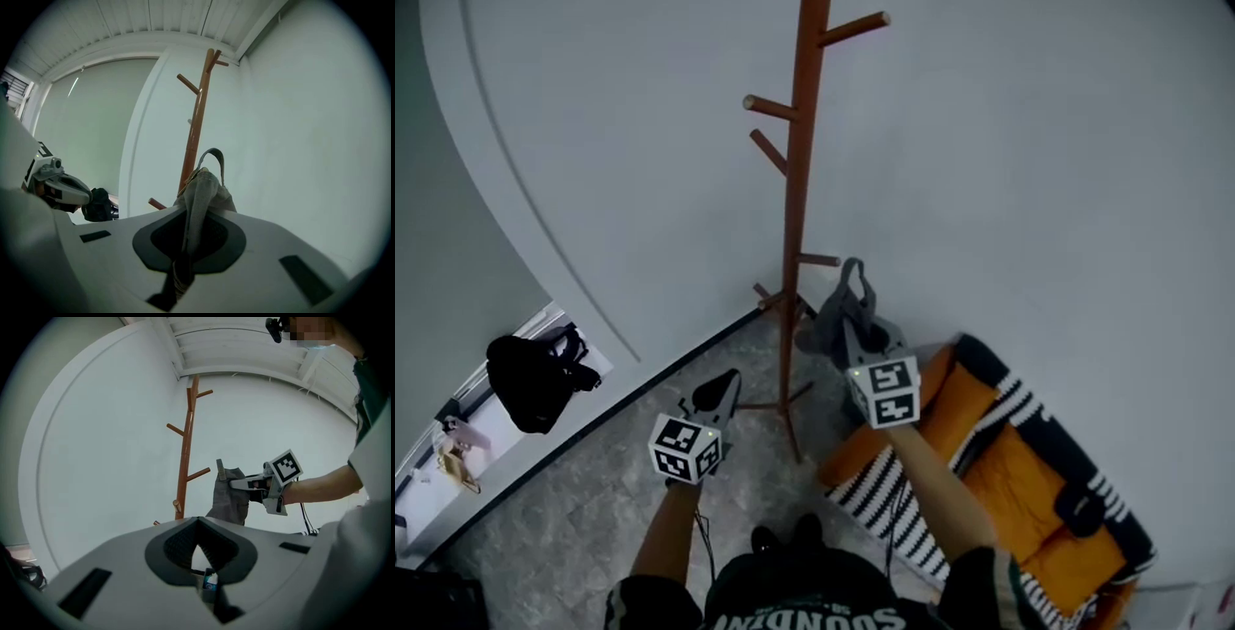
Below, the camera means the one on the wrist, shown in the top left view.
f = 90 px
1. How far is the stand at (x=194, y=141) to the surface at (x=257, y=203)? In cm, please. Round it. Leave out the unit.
66
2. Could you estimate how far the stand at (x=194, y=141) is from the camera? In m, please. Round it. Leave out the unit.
0.26
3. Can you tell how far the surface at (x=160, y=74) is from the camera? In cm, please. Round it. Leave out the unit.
79
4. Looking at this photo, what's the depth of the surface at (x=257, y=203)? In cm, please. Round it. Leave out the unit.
56
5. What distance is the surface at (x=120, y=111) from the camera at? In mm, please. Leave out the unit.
777
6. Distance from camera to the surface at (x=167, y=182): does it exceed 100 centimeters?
no
